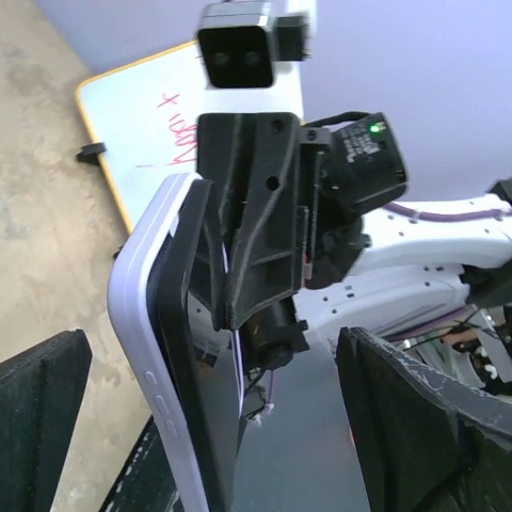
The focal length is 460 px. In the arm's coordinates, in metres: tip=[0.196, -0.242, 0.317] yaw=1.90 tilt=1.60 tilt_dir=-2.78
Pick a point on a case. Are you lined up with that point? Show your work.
Case: at (137, 320)
Where the gripper would land if lowered vertically: (198, 346)
Gap right in the picture ≈ -0.025 m
Gap up in the picture ≈ -0.003 m
Picture right, in the arm's axes = (cos(yaw), sin(yaw)) = (cos(1.90), sin(1.90)) = (-0.323, 0.946)
Picture up, in the arm's axes = (-sin(yaw), cos(yaw)) = (-0.946, -0.323)
Move = gap right × picture right + gap up × picture up = -0.025 × (-0.323, 0.946) + (-0.003) × (-0.946, -0.323) = (0.011, -0.023) m
Goal = tip + move = (0.196, -0.242) + (0.011, -0.023) = (0.207, -0.265) m
Distance to move = √(0.011² + (-0.023)²) = 0.025 m
Lined up (within 0.02 m)? 0.025 ≥ 0.02, so no
